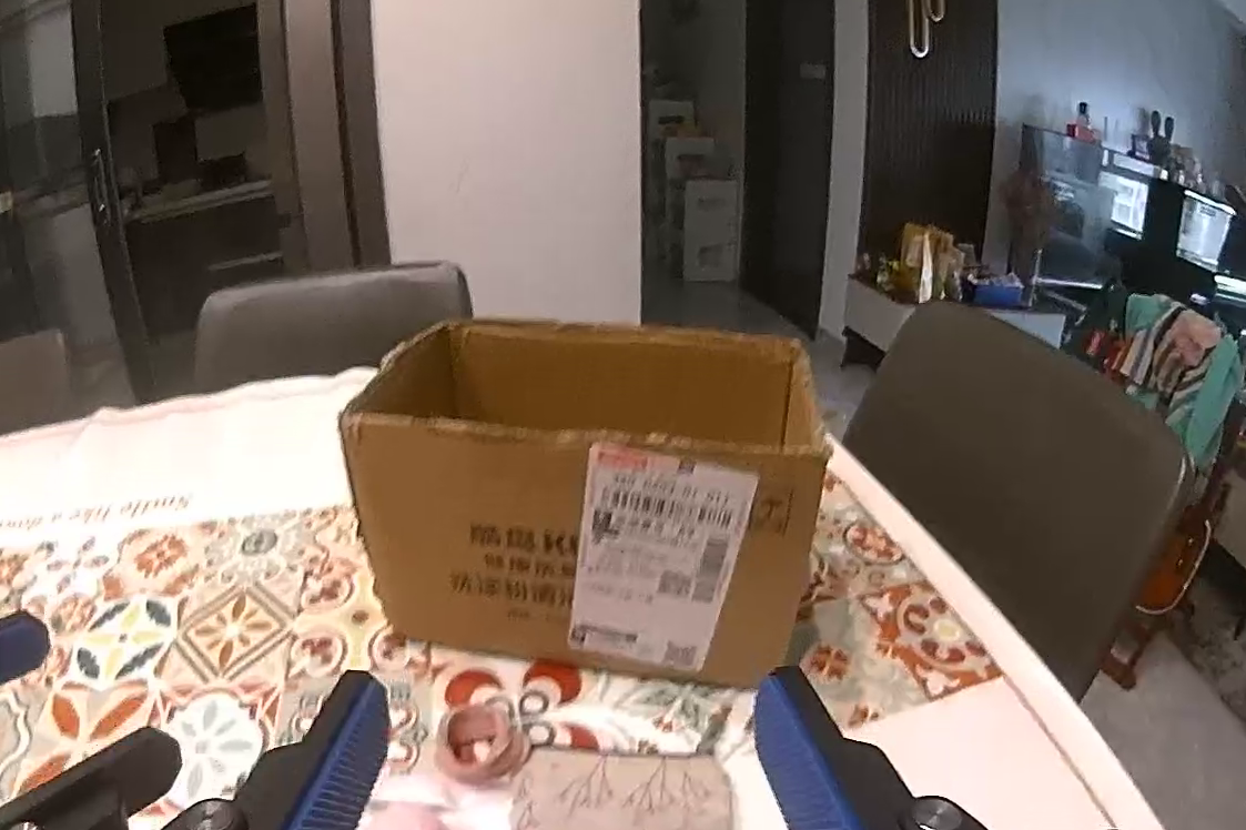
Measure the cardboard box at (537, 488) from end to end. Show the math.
Real size ≈ 22.3 cm
Edges: (349, 468), (815, 518)
Size in pixels = sqrt((815 - 349)^2 + (518 - 468)^2) = 469 px
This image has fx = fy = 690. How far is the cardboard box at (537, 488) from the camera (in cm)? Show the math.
Depth = focal length * real size / size in pixels = 690 * 22.3 / 469 = 32.8 cm
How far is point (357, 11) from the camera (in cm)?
114.2
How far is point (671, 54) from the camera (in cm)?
353.9
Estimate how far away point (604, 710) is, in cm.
35.1
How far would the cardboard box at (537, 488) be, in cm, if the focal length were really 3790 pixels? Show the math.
Depth = focal length * real size / size in pixels = 3790 * 22.3 / 469 = 180.2 cm
